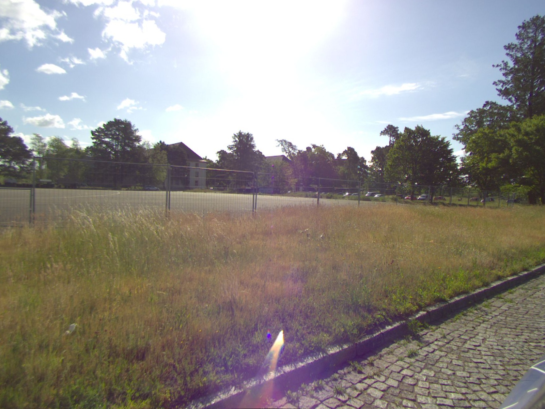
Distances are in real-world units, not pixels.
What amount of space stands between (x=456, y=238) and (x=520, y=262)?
1.50 meters

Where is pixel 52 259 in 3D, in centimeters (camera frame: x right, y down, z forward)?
(-302, 73, 462)

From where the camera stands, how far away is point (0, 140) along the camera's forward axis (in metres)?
73.8

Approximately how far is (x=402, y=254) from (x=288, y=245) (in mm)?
2275

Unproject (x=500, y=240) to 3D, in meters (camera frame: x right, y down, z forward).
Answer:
(5.65, 0.86, 8.44)

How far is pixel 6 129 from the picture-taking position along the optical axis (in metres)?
78.9

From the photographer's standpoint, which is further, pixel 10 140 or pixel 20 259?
pixel 10 140

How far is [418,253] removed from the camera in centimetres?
674

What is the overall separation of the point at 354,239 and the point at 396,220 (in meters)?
3.84

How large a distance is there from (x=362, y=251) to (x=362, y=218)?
4.46 meters

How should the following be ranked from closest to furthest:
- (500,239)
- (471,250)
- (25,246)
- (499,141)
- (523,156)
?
(25,246) < (471,250) < (500,239) < (523,156) < (499,141)

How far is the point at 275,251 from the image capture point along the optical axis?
6.63 meters

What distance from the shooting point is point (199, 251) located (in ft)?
18.9

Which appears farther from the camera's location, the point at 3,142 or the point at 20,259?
the point at 3,142

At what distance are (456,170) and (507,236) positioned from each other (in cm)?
4084

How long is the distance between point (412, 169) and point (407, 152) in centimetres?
337

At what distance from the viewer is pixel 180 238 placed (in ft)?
20.9

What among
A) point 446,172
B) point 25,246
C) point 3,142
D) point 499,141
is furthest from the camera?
point 3,142

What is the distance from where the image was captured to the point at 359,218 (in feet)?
33.5

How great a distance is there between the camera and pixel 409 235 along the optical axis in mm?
8917

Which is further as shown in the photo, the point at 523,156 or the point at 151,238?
the point at 523,156

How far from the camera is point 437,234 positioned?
851 cm

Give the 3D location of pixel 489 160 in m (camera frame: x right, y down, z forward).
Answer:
(26.66, -5.16, 41.56)
